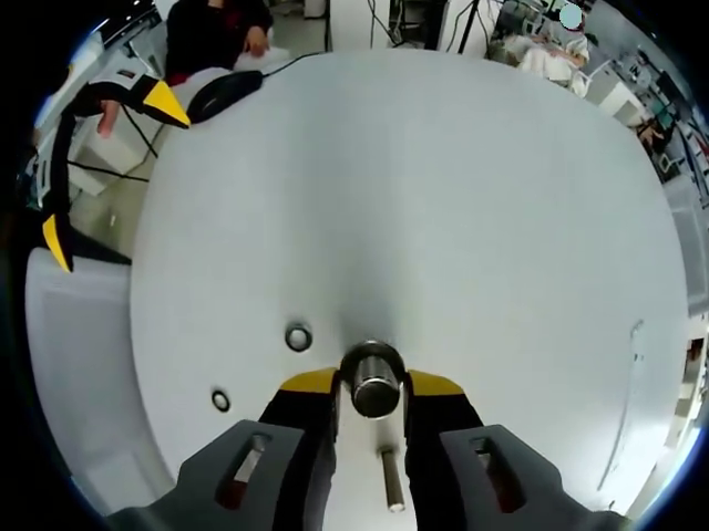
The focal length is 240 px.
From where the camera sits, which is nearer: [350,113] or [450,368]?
[450,368]

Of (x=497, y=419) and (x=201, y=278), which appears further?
(x=201, y=278)

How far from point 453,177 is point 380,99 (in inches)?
4.59

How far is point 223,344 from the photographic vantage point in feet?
0.491

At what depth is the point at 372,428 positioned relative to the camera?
136 mm

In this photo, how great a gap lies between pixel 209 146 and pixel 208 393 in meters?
0.244

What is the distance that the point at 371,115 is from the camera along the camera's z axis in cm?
18.9

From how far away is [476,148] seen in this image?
0.180 meters

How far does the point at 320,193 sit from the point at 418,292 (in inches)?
4.06

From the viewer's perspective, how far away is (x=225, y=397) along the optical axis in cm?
14.0

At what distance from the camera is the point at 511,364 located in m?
0.141

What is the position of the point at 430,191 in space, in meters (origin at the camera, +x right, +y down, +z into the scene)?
(0.052, -0.061, 0.170)

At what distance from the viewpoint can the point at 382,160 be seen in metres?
0.177

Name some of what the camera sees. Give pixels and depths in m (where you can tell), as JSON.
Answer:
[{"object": "large bolt", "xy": [376, 382], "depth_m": 0.082}, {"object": "small bolt", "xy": [388, 479]}]

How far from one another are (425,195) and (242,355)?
0.601ft

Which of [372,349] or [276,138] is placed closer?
[372,349]

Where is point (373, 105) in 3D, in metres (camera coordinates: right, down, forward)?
(0.011, -0.164, 0.193)

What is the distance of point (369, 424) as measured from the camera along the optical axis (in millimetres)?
136
